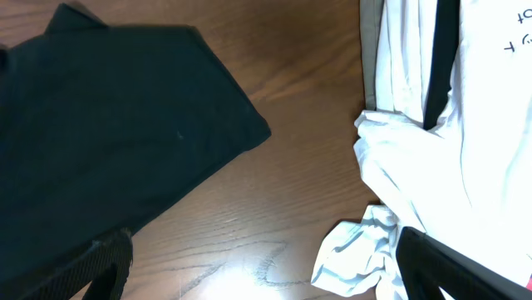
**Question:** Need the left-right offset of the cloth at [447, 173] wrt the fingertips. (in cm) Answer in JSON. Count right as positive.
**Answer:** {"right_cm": 19.6}

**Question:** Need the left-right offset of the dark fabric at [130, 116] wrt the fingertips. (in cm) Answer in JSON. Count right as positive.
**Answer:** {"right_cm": -17.6}

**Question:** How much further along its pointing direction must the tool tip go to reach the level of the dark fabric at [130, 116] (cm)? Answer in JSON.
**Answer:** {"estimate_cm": 26.4}

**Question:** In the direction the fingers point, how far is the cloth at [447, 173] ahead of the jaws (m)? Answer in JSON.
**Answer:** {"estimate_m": 0.179}

